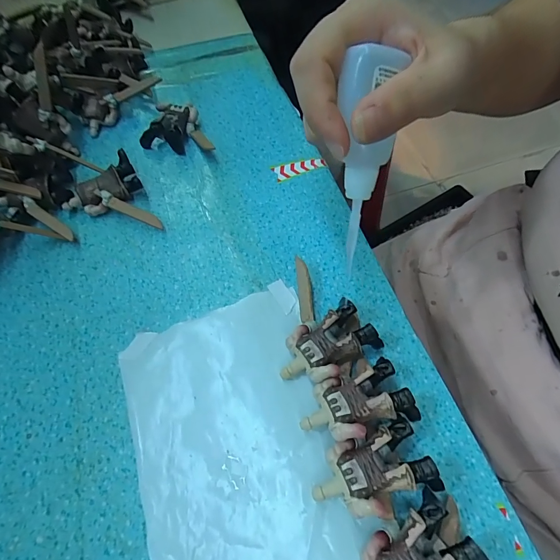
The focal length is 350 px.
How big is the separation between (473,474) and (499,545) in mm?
31

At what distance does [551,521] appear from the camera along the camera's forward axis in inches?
10.71

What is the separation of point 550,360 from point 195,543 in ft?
0.89

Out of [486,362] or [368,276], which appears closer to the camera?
[368,276]

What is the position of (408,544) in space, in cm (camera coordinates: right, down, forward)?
(5.8, 11.9, 15.7)

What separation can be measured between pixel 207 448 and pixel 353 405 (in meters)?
0.09

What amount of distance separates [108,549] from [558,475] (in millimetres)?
307

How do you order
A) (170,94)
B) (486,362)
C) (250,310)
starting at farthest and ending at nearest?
(170,94) > (486,362) > (250,310)

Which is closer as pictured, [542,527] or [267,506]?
[267,506]

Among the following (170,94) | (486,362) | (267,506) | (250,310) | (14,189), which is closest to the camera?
(267,506)

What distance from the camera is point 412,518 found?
0.532 ft

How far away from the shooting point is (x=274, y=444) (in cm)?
19.5

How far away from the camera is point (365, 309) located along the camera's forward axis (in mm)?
234

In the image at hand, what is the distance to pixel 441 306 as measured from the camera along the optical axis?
34.0 centimetres

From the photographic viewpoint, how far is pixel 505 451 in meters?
0.28

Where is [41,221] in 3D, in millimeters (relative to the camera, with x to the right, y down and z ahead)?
(-175, -43, 257)

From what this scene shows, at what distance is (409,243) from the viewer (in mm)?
413

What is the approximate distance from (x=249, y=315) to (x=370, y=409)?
94 millimetres

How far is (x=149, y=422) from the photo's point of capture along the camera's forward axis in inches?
7.88

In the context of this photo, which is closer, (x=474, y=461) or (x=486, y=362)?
(x=474, y=461)

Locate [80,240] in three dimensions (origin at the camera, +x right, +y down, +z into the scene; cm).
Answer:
(-15.0, -3.0, 26.3)

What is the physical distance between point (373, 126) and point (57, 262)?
9.18 inches

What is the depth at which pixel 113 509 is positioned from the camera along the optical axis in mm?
183
